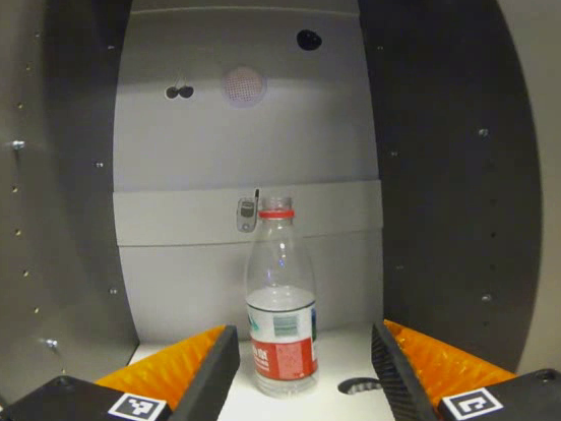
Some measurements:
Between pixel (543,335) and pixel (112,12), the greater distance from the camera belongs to pixel (112,12).
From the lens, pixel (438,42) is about 25.3 cm away.
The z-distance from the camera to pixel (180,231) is 40.0 cm.
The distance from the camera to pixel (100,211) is 33.9 cm.
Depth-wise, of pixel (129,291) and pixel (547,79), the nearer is pixel (547,79).
